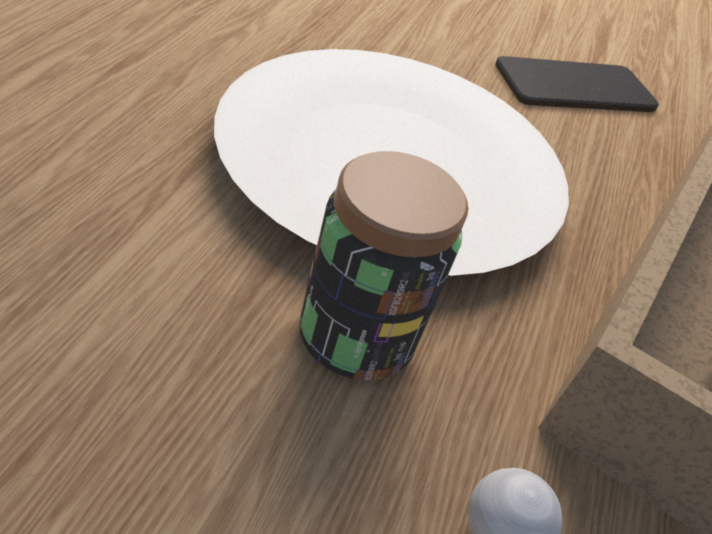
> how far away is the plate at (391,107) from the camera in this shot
58.6 cm
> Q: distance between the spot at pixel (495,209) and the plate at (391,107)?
13.6 cm
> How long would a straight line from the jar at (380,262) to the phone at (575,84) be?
44.0 cm
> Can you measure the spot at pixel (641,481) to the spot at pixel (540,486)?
8.5 cm
